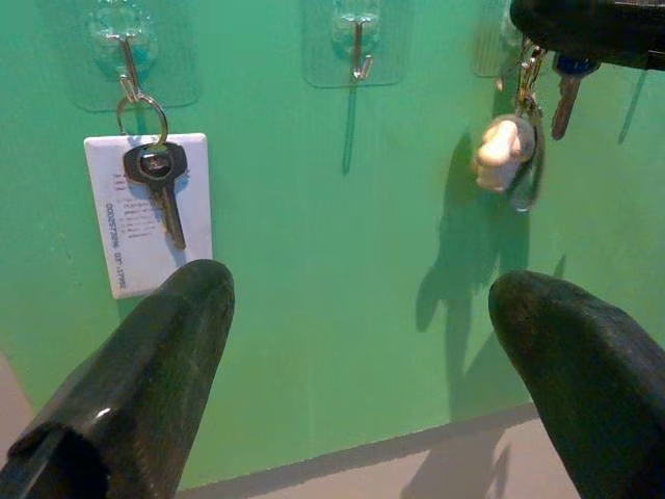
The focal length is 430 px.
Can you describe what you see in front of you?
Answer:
I see a green board with clear-backed metal hooks stuck along the top. A key and a white card hang from the left hook, the middle hook is empty, and a pale charm and another key hang on the right. My dark gripper fingers reach in from the bottom corners, and a dark part also shows at the top right.
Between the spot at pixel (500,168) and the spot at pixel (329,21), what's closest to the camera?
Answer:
The spot at pixel (329,21).
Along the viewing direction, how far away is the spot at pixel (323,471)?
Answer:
Around 40 centimetres.
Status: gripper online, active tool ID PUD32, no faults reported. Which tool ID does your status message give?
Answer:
PUD32
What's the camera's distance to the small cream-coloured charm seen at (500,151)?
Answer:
Around 22 centimetres.
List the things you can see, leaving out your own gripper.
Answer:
Hooks, keys, a key ring, a white card, a pale charm, a green board
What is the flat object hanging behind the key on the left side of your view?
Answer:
It is a white card with small printed text on it.
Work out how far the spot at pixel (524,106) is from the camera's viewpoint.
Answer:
Around 23 centimetres.
